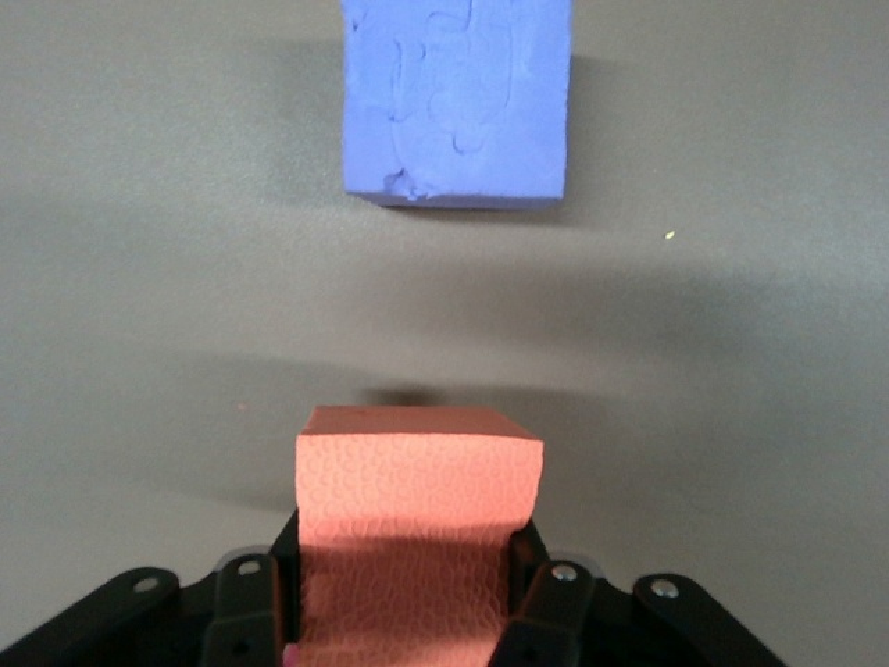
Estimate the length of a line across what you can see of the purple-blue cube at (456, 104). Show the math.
Real size: about 6.0 cm
Opposite edges: (343, 104), (567, 104)
Apparent size = 567 - 343 = 224 px
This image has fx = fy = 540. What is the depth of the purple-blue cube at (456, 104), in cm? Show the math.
Depth = focal length * real size / apparent size = 540 * 6.0 / 224 = 14.5 cm
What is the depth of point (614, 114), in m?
0.20
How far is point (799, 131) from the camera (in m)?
0.19
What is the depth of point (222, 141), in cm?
20.1
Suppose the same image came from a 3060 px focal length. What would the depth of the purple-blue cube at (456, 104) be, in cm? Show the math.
Depth = focal length * real size / apparent size = 3060 * 6.0 / 224 = 82.0 cm
